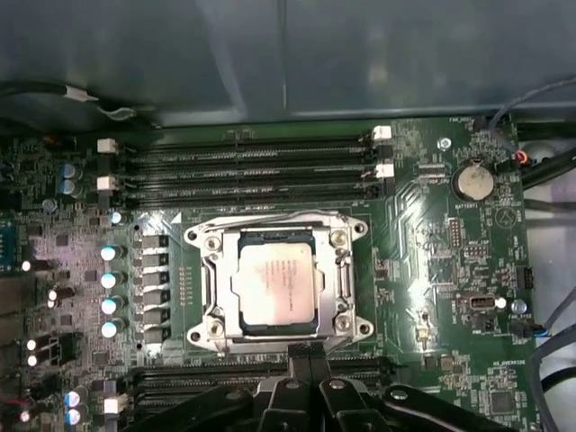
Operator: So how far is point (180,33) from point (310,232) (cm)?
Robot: roughly 11.5cm
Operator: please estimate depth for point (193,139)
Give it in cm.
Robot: 20.4cm or so.
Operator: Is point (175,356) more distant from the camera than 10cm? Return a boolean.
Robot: true
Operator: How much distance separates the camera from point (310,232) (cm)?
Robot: It's about 19.7cm away.
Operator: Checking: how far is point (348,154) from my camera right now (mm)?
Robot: Somewhere near 201mm.
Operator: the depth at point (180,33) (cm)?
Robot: Its depth is about 12.3cm.
